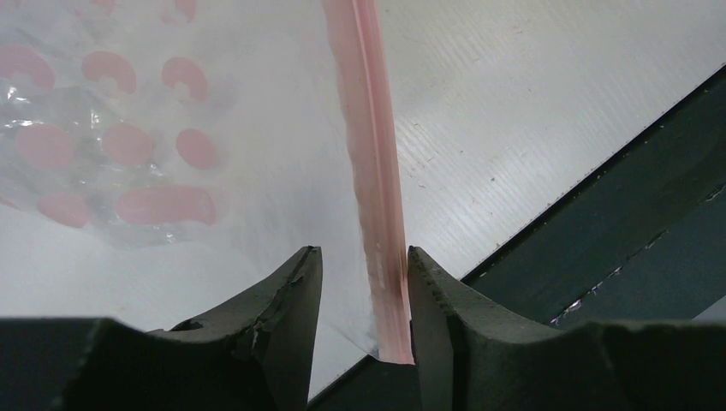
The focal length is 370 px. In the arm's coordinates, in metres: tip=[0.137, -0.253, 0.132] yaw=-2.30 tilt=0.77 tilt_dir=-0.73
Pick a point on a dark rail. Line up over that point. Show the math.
Dark rail: at (599, 214)
Going straight down, the gripper lands at: (366, 219)
Gap right in the picture ≈ 0.162 m
Gap up in the picture ≈ 0.004 m
Picture right, in the arm's axes = (cos(yaw), sin(yaw)) = (cos(-2.30), sin(-2.30)) = (-0.666, -0.746)
Picture up, in the arm's axes = (-sin(yaw), cos(yaw)) = (0.746, -0.666)
Move = gap right × picture right + gap up × picture up = 0.162 × (-0.666, -0.746) + 0.004 × (0.746, -0.666) = (-0.105, -0.124) m
Target = tip + move = (0.137, -0.253) + (-0.105, -0.124) = (0.032, -0.377) m
Distance to move = √((-0.105)² + (-0.124)²) = 0.162 m
Lined up before moving (within 0.02 m)? 0.162 ≥ 0.02, so no
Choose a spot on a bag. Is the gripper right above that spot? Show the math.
Bag: at (129, 146)
Going straight down, the gripper lands at: (366, 219)
Gap right in the picture ≈ -0.158 m
Gap up in the picture ≈ 0.048 m
Picture right, in the arm's axes = (cos(yaw), sin(yaw)) = (cos(-2.30), sin(-2.30)) = (-0.666, -0.746)
Picture up, in the arm's axes = (-sin(yaw), cos(yaw)) = (0.746, -0.666)
Move = gap right × picture right + gap up × picture up = -0.158 × (-0.666, -0.746) + 0.048 × (0.746, -0.666) = (0.141, 0.086) m
Target = tip + move = (0.137, -0.253) + (0.141, 0.086) = (0.278, -0.167) m
Distance to move = √(0.141² + 0.086²) = 0.165 m
Lined up (within 0.02 m)? 0.165 ≥ 0.02, so no
